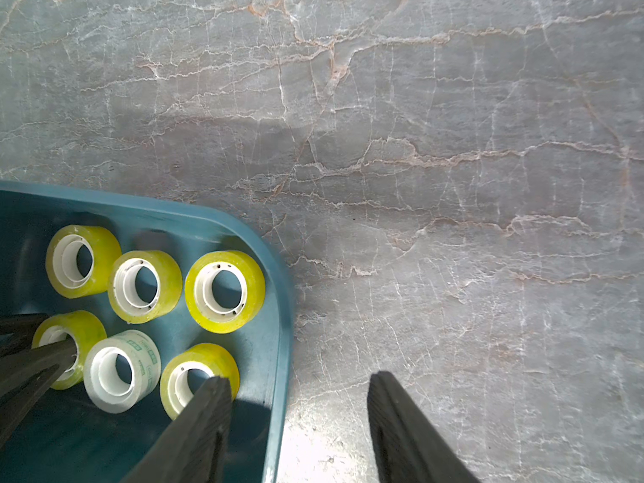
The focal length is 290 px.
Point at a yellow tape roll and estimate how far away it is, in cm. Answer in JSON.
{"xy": [73, 284], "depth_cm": 21.1}
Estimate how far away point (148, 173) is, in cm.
21.4
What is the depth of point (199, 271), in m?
0.173
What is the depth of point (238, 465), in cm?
18.7
